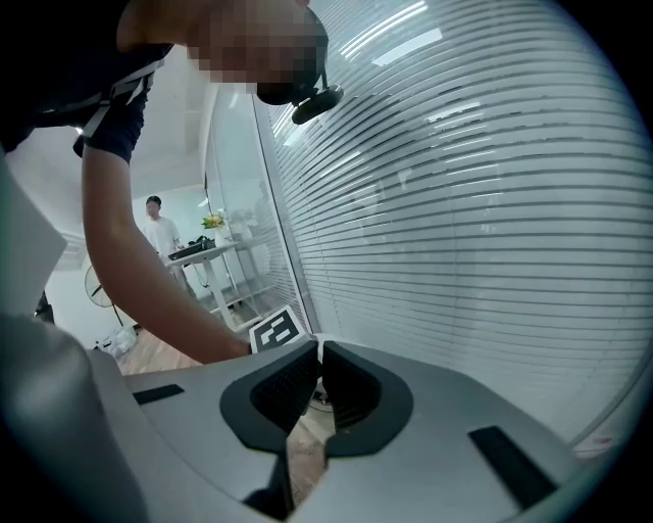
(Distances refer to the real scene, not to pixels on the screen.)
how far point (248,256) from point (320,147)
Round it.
~91cm
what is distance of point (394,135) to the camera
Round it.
~22cm
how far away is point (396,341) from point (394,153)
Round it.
~45cm
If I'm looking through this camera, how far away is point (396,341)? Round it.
~38cm
